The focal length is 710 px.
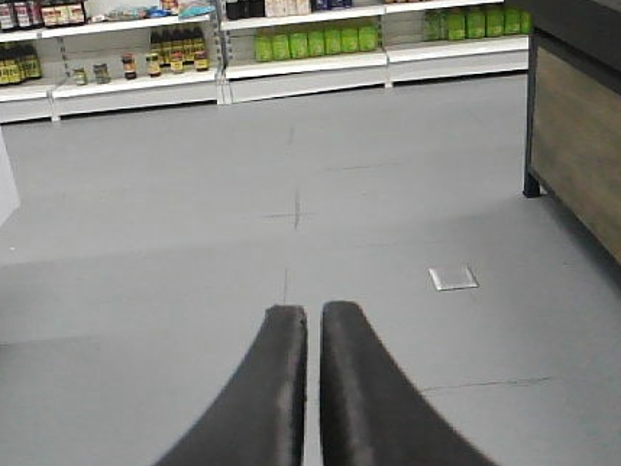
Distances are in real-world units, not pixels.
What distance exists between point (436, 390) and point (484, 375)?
4.68 inches

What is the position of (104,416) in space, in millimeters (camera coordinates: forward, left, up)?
(1643, 459, -407)

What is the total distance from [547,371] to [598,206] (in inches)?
19.55

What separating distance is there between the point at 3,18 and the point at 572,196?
321.9 cm

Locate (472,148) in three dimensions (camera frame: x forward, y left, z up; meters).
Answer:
(2.977, -0.674, 0.354)

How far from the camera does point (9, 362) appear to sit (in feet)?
6.119

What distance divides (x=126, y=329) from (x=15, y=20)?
8.732ft

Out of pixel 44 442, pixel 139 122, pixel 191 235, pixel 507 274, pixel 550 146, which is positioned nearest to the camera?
pixel 44 442

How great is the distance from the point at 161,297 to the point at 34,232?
78.5cm

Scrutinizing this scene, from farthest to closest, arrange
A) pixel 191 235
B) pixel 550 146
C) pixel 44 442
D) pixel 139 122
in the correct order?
pixel 139 122, pixel 191 235, pixel 550 146, pixel 44 442

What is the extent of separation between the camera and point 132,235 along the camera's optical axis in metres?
2.496

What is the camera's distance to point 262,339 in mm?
102

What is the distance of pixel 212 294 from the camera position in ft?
6.829

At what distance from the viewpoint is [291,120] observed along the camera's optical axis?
11.691ft

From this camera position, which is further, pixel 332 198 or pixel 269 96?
pixel 269 96

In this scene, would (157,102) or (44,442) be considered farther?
(157,102)

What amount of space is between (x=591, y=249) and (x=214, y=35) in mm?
2685

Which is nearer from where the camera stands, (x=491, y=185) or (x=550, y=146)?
(x=550, y=146)

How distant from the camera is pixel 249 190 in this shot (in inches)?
109.19

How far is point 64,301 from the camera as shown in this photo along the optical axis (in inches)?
83.57

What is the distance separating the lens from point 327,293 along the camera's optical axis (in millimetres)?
2027

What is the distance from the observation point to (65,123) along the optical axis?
12.838 feet

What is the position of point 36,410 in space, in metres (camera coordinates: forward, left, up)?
(1.681, 0.625, -0.403)
